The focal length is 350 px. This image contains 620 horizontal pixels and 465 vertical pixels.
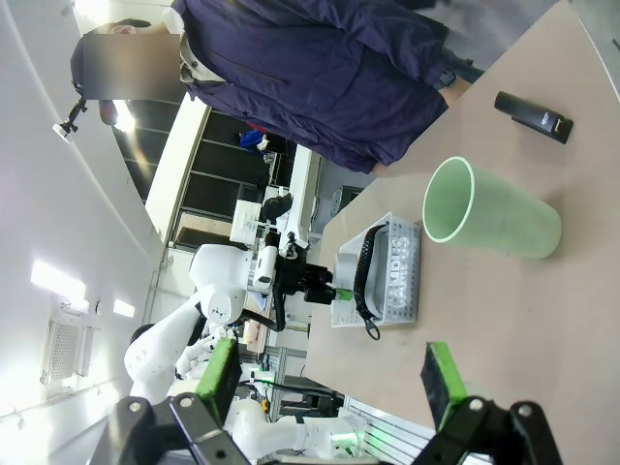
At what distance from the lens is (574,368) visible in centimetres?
29.0

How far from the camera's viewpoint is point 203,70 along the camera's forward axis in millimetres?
757

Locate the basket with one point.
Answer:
[416, 247]

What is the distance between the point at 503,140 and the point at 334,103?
1.268ft

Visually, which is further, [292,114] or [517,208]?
[292,114]

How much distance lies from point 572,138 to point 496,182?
0.16 m

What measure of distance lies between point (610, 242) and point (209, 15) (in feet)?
2.65

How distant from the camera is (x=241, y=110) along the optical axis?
843 millimetres

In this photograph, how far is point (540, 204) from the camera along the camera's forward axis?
319 millimetres

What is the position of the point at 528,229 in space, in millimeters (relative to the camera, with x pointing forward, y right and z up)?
(304, 224, 14)

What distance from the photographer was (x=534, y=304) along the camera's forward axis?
37.7cm

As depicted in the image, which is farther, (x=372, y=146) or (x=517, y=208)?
(x=372, y=146)

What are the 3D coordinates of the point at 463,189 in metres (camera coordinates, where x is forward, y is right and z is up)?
(0.344, 0.167, 0.057)

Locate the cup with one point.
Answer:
(489,218)

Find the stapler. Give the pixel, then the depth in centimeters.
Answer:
(533, 116), 34.2 centimeters

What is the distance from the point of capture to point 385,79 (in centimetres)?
69.5

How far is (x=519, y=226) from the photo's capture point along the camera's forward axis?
299 millimetres

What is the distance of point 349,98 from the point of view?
0.73 metres

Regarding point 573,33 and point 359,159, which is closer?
point 573,33

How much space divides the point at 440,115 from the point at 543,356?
58.2 cm
